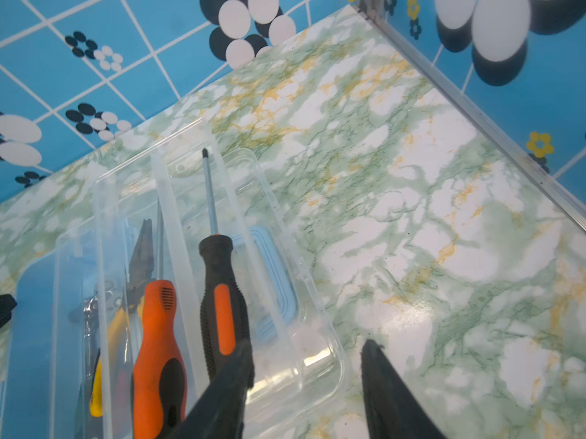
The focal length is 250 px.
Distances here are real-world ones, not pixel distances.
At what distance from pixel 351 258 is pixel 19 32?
21.72 inches

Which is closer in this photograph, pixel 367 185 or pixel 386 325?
pixel 386 325

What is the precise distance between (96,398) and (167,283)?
110mm

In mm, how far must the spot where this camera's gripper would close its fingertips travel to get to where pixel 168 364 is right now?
111

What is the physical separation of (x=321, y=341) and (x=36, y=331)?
333 mm

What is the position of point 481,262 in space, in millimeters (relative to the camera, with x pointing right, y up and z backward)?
(192, -40, -241)

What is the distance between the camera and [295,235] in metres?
0.310

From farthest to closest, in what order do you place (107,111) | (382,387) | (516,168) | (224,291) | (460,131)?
(107,111) > (460,131) > (516,168) > (224,291) > (382,387)

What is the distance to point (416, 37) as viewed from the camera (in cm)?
41.1

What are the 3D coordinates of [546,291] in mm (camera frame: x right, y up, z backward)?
(236, -63, -218)

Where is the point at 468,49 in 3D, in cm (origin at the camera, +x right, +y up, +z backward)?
(24.5, 22.4, -32.5)

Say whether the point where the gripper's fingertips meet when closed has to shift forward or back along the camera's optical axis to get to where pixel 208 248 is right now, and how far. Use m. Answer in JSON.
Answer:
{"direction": "forward", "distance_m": 0.088}

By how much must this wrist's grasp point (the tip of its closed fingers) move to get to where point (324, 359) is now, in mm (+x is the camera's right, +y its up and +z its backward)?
(29, -85, -156)

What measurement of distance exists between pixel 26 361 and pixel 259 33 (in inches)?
21.78

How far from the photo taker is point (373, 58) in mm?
380

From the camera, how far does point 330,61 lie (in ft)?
1.323

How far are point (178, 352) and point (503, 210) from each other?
1.071 ft

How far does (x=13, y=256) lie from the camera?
0.444 m

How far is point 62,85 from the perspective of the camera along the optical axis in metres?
0.429

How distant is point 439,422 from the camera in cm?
20.9

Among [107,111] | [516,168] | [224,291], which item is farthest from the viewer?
[107,111]

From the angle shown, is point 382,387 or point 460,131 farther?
point 460,131

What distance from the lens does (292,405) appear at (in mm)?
246

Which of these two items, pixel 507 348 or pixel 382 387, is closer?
pixel 382 387

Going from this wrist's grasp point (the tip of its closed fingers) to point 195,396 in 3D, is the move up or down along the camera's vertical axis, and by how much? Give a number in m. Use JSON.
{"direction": "down", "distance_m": 0.066}

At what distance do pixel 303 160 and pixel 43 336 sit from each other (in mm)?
376

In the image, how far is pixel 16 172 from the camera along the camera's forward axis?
516mm
